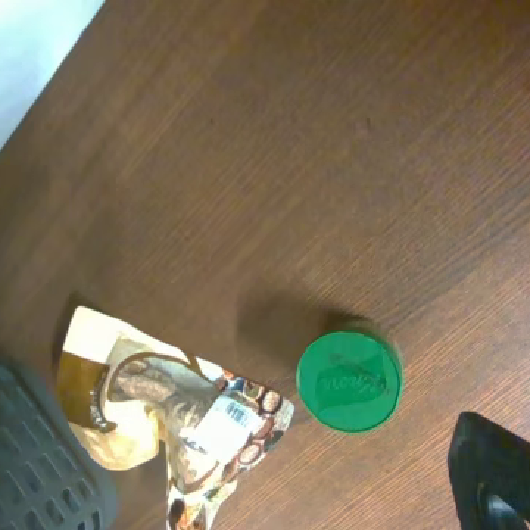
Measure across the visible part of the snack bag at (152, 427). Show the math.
Physical size ≈ 18.1 cm
Opposite edges: (57, 385), (247, 470)
Apparent size = sqrt((247 - 57)^2 + (470 - 385)^2) = 208 px
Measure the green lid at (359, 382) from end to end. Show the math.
Physical size ≈ 6.5 cm
Opposite edges: (298, 382), (402, 382)
Apparent size = 402 - 298 = 104 px
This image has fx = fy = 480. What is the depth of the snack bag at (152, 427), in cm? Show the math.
Distance = focal length * physical size / apparent size = 480 * 18.1 / 208 = 41.8 cm
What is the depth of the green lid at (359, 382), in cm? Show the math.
Distance = focal length * physical size / apparent size = 480 * 6.5 / 104 = 30.0 cm
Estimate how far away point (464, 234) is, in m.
0.35
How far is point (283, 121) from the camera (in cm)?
40.8
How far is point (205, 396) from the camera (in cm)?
40.6
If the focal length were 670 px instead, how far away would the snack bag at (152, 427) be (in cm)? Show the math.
Distance = focal length * physical size / apparent size = 670 * 18.1 / 208 = 58.3 cm
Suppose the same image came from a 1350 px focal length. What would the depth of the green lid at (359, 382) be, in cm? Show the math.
Distance = focal length * physical size / apparent size = 1350 * 6.5 / 104 = 84.4 cm
